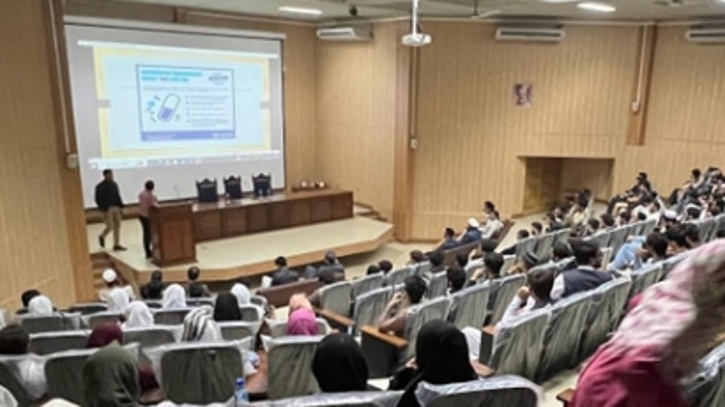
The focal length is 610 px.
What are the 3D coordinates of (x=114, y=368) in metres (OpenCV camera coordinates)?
(-1.19, 0.82, 3.03)

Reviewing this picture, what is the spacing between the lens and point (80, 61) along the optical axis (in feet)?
36.8

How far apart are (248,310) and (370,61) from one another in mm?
9251

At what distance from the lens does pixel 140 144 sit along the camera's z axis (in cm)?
1205

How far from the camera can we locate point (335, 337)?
2.88m

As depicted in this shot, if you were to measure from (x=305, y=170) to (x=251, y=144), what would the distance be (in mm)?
1927

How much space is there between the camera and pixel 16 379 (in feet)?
11.8

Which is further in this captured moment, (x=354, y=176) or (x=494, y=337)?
(x=354, y=176)

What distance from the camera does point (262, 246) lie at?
38.7ft

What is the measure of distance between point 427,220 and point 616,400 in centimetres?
1187

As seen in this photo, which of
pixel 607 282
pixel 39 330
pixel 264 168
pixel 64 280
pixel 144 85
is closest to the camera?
pixel 607 282

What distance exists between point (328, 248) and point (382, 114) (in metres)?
3.81

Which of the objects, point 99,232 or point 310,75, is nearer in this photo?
point 99,232

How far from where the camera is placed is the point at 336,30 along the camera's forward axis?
14180 millimetres

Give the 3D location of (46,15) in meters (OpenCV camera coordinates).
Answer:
(-4.01, -2.38, 8.56)

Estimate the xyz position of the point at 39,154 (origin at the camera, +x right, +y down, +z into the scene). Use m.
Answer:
(-4.21, -0.59, 8.61)

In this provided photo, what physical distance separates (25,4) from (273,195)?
6.26 metres

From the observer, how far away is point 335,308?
652cm

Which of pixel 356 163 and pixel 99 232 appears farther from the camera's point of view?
pixel 356 163

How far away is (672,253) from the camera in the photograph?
209 inches

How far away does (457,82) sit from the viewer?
1331 centimetres

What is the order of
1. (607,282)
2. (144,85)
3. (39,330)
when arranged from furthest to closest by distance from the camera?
(144,85) > (39,330) > (607,282)

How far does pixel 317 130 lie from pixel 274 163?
172cm
